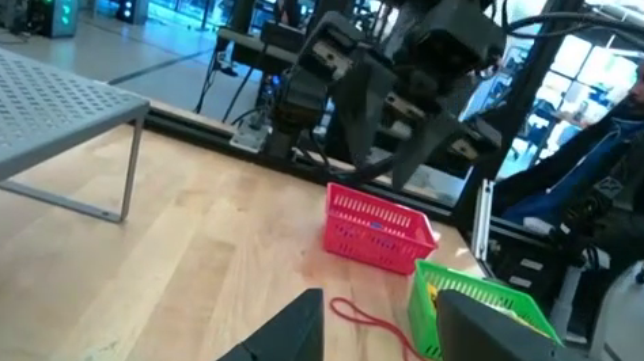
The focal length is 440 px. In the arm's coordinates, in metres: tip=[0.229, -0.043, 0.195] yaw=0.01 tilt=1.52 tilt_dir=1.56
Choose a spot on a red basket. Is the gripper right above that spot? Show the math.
Red basket: pixel (379, 234)
Where the gripper would land: below the picture
Gap right in the picture: about 0.090 m
Gap up in the picture: about 0.415 m
Picture right, in the arm's axes = (cos(yaw), sin(yaw)) = (cos(0.01), sin(0.01)) = (1.000, 0.010)
Picture up, in the arm's axes = (-sin(yaw), cos(yaw)) = (-0.010, 1.000)
Move = gap right * picture right + gap up * picture up = 0.090 * (1.000, 0.010) + 0.415 * (-0.010, 1.000) = (0.086, 0.416) m
Goal = tip + move = (0.229, -0.043) + (0.086, 0.416) = (0.315, 0.373) m
Distance to move = sqrt(0.086^2 + 0.416^2) = 0.425 m
Lined up (within 0.02 m)? 0.425 >= 0.02, so no
